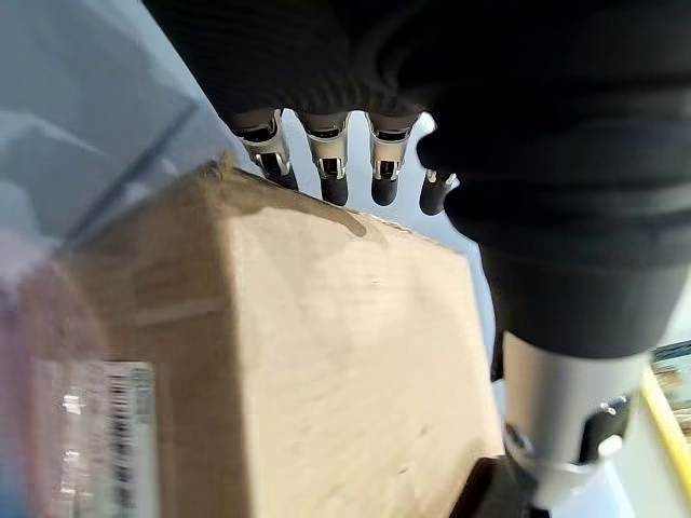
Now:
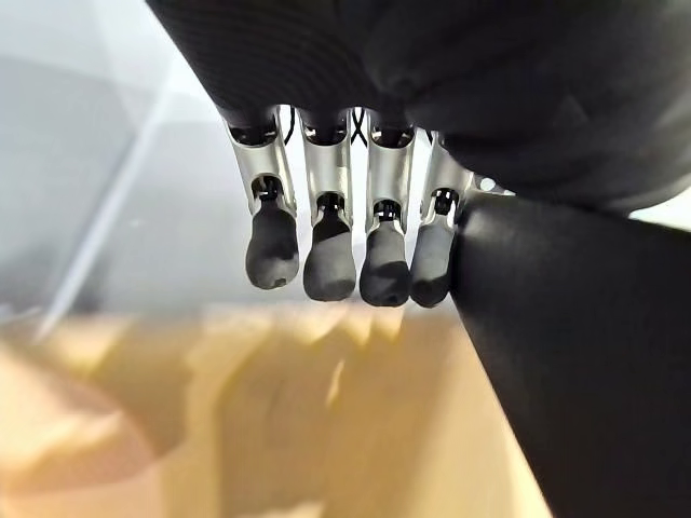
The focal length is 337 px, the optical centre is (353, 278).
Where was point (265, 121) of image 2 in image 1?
on the gripper
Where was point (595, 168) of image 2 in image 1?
on the gripper
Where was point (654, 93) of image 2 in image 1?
on the gripper
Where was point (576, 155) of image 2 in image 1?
on the gripper
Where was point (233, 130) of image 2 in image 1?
on the gripper
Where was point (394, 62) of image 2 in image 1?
on the gripper
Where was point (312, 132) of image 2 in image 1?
on the gripper
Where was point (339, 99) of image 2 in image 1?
on the gripper
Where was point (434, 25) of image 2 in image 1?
on the gripper
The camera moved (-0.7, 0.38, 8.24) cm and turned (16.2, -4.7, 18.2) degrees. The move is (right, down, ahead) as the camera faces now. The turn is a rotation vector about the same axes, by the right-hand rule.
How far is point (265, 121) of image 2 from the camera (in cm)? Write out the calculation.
Match in image 1: it moves with the camera, so can't triangulate
Depth ~ 9.7 cm
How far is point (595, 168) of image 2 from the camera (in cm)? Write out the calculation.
Match in image 1: it moves with the camera, so can't triangulate
Depth ~ 5.3 cm
